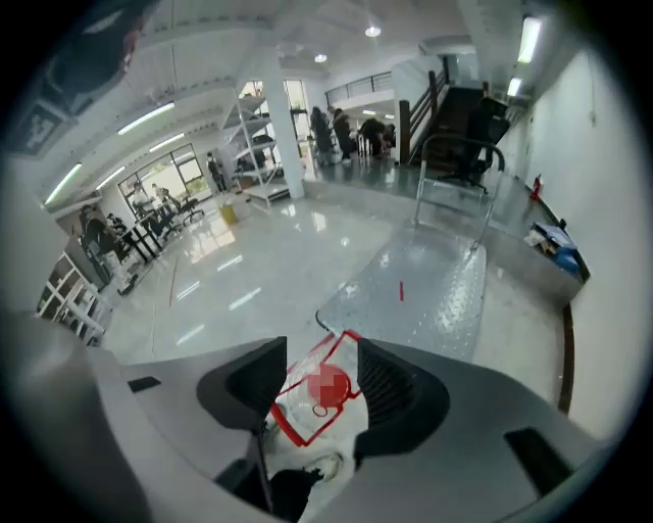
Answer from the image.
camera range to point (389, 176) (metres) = 1.96
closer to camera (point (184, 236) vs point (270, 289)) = point (270, 289)
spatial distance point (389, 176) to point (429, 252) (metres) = 1.66
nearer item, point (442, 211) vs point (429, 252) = point (429, 252)
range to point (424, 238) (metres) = 0.95
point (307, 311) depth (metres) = 0.90
